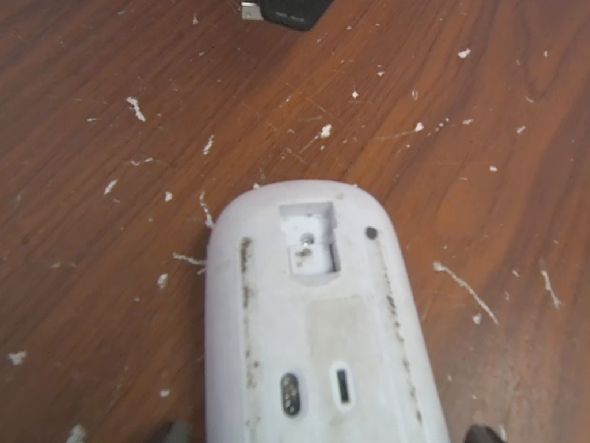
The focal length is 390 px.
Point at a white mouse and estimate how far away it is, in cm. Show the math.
Pixel: (320, 347)
Edges: (205, 357), (426, 353)
Span in pixels = √((426 - 205)² + (357 - 353)²) = 221 px
True span ≈ 5.4 cm
Depth = focal length · true span / span in pixels = 390 · 5.4 / 221 = 9.5 cm
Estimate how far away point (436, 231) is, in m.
0.139
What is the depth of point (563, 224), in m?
0.146
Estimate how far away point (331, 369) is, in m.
0.092
